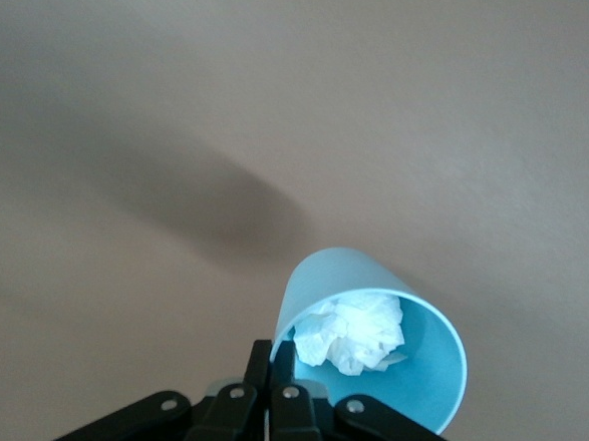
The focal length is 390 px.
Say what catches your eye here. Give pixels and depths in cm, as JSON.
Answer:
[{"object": "crumpled white tissue", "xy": [355, 332], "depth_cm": 17.7}, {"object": "sky-blue cup", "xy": [431, 359], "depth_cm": 16.7}]

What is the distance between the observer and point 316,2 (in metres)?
0.266

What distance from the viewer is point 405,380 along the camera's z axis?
6.87 inches

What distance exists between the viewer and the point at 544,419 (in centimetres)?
35.5

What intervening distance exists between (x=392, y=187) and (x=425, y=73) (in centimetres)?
8.4

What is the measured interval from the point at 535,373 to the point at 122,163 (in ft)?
1.289

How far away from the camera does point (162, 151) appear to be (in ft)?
0.959

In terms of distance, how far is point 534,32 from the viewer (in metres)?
0.270

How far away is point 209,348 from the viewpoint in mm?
337

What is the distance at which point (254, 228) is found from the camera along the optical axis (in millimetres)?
308

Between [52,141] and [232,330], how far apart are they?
203 mm

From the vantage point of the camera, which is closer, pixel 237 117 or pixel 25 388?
pixel 237 117

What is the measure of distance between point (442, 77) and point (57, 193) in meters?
0.301

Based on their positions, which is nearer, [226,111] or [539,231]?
[226,111]

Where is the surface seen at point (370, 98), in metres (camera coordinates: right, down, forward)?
(0.055, -0.088, 0.282)

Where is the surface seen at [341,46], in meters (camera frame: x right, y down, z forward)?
(0.033, -0.121, 0.273)

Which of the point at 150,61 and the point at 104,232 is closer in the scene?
the point at 150,61

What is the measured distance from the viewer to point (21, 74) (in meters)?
0.278
